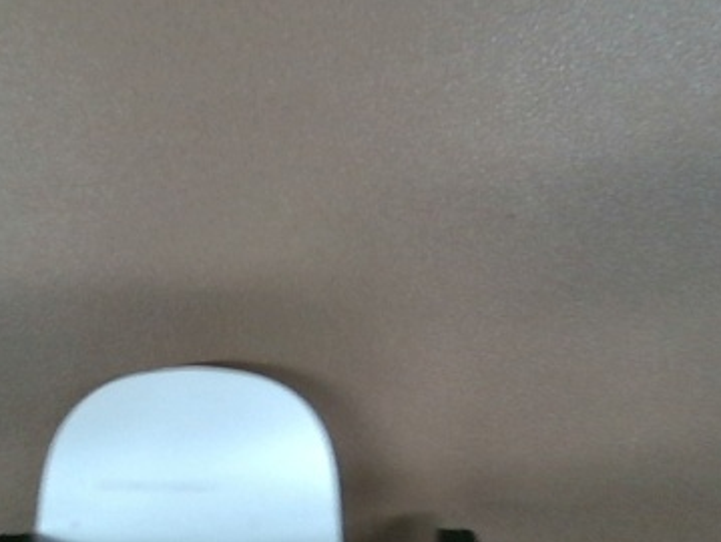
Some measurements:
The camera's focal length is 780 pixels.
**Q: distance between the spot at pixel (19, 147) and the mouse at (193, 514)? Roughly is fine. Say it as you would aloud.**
seventy-nine millimetres

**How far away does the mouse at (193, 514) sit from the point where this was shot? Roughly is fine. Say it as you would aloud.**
one hundred thirty-five millimetres

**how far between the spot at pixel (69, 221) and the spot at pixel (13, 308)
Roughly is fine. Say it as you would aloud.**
twenty-one millimetres

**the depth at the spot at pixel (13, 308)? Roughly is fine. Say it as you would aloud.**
one hundred fifty-two millimetres

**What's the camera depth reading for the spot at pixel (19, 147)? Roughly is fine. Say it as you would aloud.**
one hundred forty-nine millimetres

